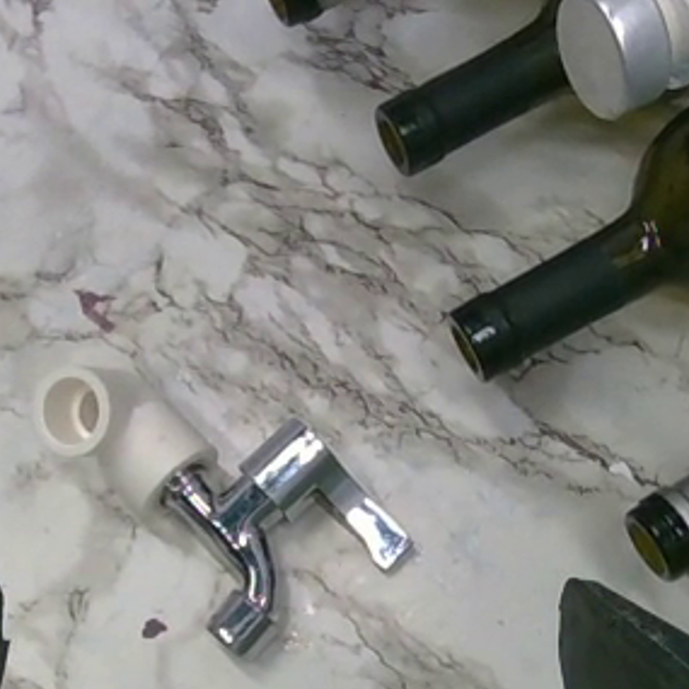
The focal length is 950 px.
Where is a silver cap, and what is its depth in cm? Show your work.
Pixel: (615, 42)
Edge pixels: (565, 66), (665, 22)
Apparent size = √((665 − 565)² + (66 − 22)²) = 109 px
Physical size ≈ 2.8 cm
Distance = focal length × physical size ÷ apparent size = 950 × 2.8 ÷ 109 = 24.4 cm
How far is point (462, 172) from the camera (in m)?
0.412
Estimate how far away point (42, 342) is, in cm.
41.6
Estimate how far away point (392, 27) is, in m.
0.445
